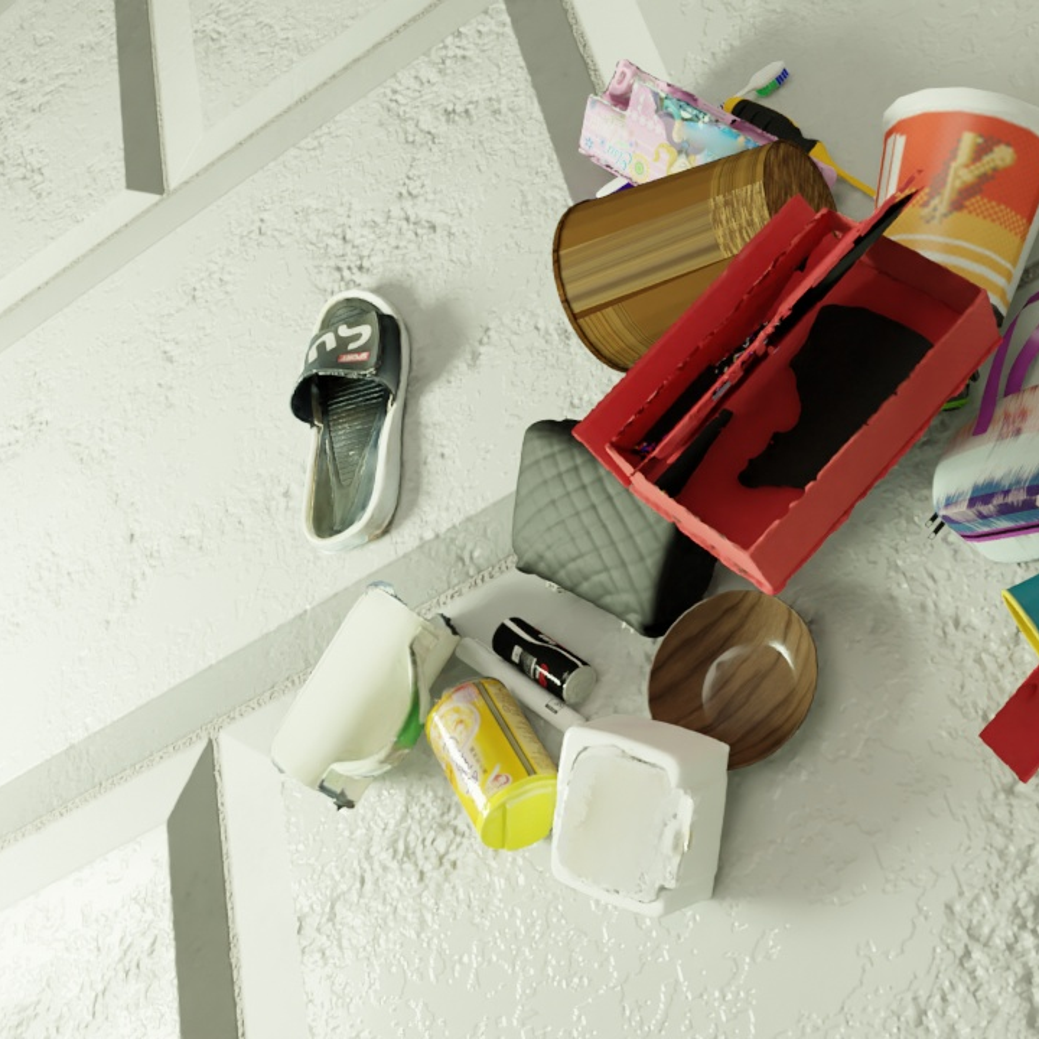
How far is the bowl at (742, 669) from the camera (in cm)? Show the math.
Opposite edges: (734, 589), (734, 770)
Physical span ≈ 11.6 cm
Span in the image = 770 - 589 = 181 px
Focal length ≈ 1320 px
Distance from the camera = focal length × physical span / span in the image = 1320 × 11.6 / 181 = 84.6 cm
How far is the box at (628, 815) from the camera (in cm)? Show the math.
Opposite edges: (636, 716), (637, 913)
Physical span ≈ 11.9 cm
Span in the image = √((637 - 636)² + (913 - 716)²) = 197 px
Distance from the camera = focal length × physical span / span in the image = 1320 × 11.9 / 197 = 79.7 cm
